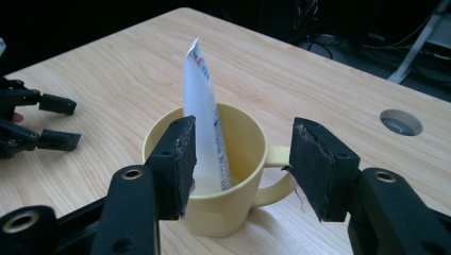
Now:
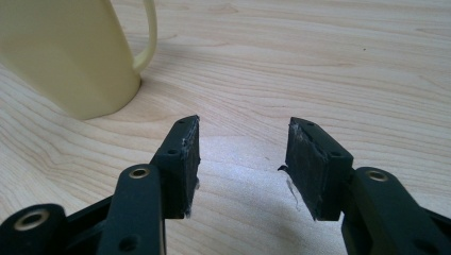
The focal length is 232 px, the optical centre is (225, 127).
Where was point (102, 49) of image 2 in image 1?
[245, 207]
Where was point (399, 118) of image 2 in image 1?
out of view
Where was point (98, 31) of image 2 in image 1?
[250, 197]
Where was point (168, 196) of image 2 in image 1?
on the gripper
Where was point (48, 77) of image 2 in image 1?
[197, 222]
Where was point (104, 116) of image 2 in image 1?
[214, 237]
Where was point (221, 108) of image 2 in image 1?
out of view
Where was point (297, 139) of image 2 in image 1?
on the gripper
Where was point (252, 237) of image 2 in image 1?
out of view
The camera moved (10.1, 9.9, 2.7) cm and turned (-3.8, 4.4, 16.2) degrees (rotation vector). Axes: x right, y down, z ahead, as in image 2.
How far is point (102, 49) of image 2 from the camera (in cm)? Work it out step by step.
In image 1: (245, 207)
Lens distortion: small
Corrected for the turn = (245, 207) rotated by (3.8, -4.4, -16.2) degrees = (246, 184)
Parallax in x = 246 - 102 = 144 px
Pixels from centre = 246 - 225 = 21 px
Depth = (focal length * move right - pixels from centre * move ahead) / parallax = (232 * 10.1 - 21 * 2.7) / 144 = (2343.2 - 56.7) / 144 = 2286.5 / 144 = 15.9 cm
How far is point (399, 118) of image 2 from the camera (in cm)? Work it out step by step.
In image 1: out of view, so can't triangulate
Depth by eye ≈ 14.9 cm
